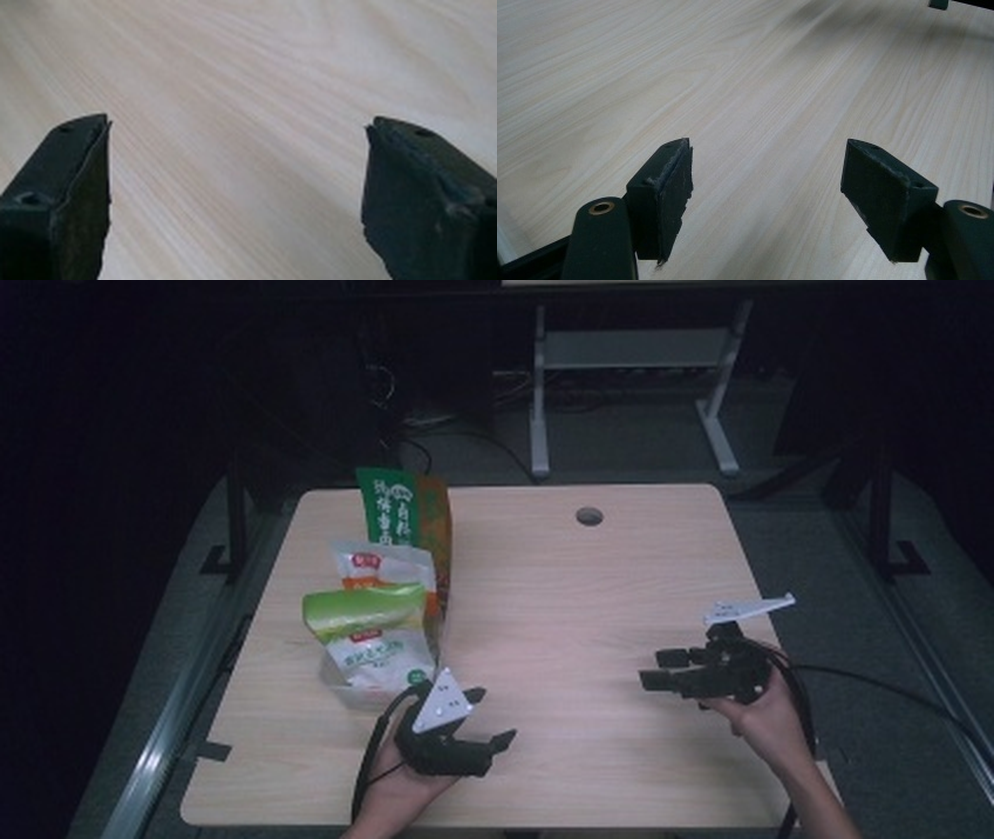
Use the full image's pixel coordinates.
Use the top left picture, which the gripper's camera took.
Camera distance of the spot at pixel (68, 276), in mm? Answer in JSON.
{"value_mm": 71}
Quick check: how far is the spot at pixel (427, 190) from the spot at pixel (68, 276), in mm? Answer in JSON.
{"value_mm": 55}
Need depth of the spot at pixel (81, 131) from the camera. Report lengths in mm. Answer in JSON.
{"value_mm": 91}
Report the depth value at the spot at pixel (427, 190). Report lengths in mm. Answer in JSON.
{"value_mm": 83}
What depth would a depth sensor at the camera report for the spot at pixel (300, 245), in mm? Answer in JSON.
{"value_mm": 169}
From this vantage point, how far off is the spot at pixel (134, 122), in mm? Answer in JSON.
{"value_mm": 215}
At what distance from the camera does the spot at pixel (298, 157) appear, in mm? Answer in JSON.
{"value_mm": 184}
